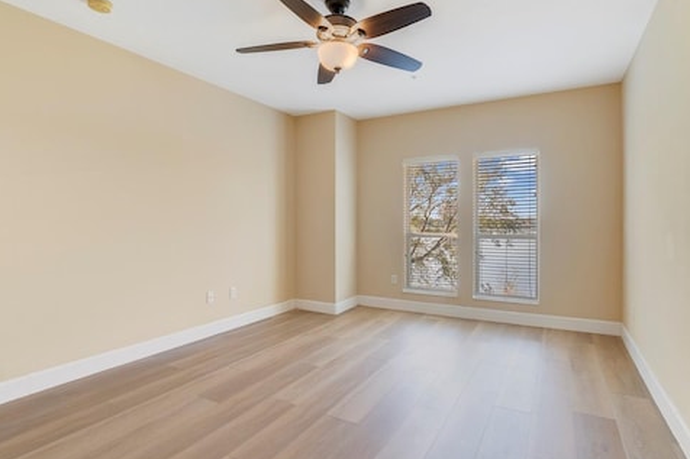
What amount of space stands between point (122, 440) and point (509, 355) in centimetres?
296

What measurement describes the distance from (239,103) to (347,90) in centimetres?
128

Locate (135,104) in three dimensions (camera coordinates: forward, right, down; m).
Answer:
(3.27, -1.84, -1.11)

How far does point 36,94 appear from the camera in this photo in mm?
2701

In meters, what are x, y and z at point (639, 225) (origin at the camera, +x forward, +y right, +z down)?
(2.76, 2.45, -0.04)

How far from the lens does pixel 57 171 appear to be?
2.81m

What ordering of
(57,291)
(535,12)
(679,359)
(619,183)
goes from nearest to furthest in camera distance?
(679,359)
(535,12)
(57,291)
(619,183)

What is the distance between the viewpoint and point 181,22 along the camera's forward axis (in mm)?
2696

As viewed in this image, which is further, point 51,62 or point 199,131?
point 199,131

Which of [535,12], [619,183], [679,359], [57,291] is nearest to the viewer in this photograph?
[679,359]

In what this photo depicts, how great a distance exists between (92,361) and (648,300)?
171 inches

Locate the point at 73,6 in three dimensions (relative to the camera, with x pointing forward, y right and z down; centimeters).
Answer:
(256, -185, -153)

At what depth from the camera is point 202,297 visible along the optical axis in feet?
12.7

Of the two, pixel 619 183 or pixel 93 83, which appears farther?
pixel 619 183

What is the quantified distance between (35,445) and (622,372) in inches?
157

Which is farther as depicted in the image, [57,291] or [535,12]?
[57,291]

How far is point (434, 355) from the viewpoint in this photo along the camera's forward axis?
3.23 m

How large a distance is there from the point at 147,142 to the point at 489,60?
3.21 meters

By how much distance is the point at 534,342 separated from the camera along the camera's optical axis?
11.4 feet

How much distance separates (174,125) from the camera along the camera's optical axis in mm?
3576

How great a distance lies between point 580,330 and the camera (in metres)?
3.76

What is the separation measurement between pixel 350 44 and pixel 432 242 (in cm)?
303

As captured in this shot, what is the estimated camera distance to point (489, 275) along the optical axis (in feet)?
14.2
